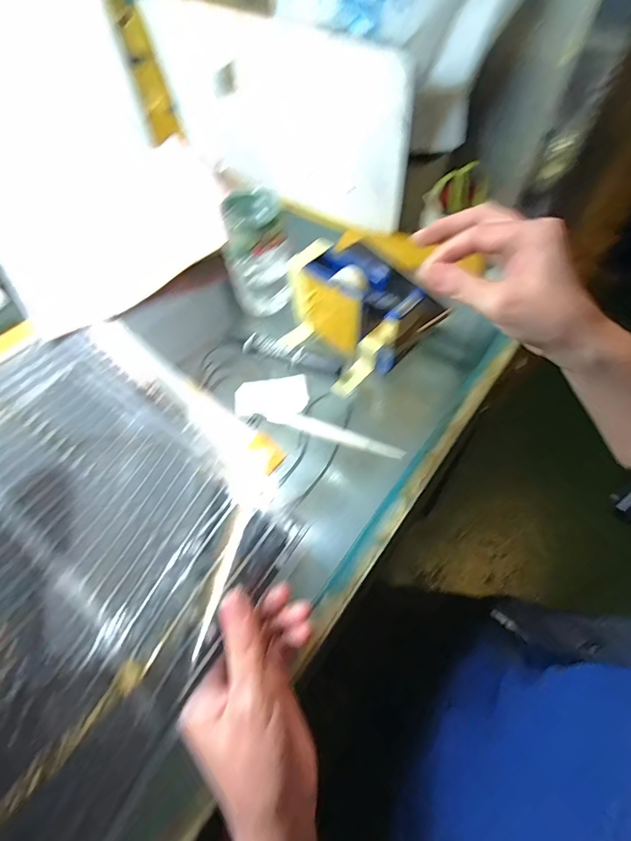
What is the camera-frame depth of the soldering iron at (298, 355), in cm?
41.0
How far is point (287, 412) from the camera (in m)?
0.371
